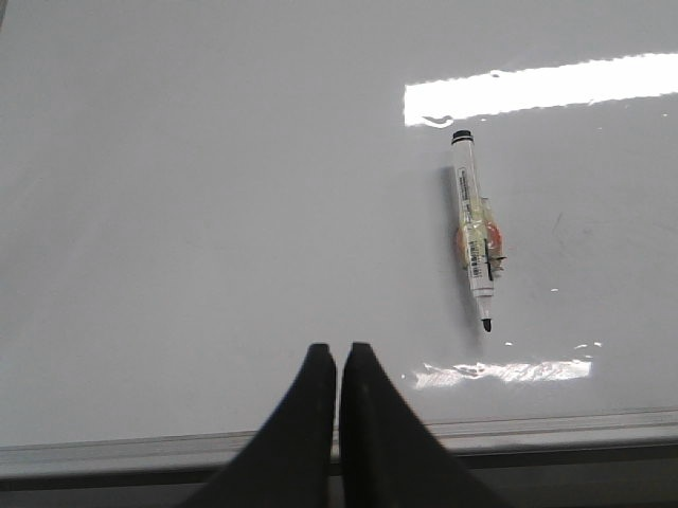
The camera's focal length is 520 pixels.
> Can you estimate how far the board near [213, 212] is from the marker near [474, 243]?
18.8 cm
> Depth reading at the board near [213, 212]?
38.6 cm
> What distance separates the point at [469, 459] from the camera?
33.4 cm
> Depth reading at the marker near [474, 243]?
33.7 cm
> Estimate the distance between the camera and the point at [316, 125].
40.6 cm
